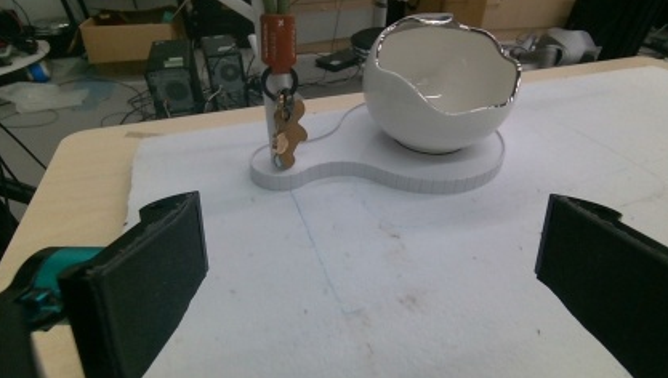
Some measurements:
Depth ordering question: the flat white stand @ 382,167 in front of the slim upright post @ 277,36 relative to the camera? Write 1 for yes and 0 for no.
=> 0
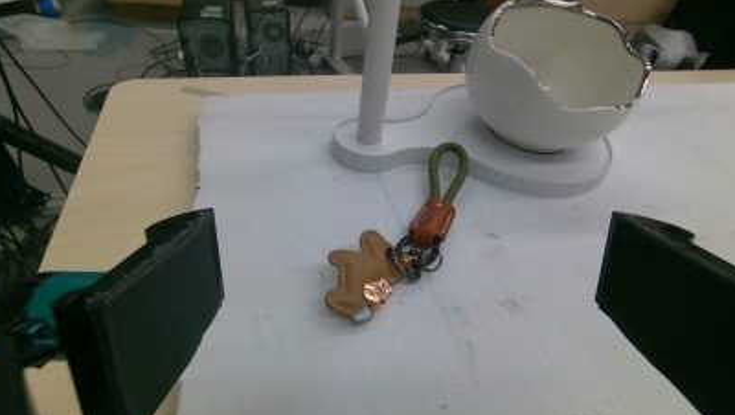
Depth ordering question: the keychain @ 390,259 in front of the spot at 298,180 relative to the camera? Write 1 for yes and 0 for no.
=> 1
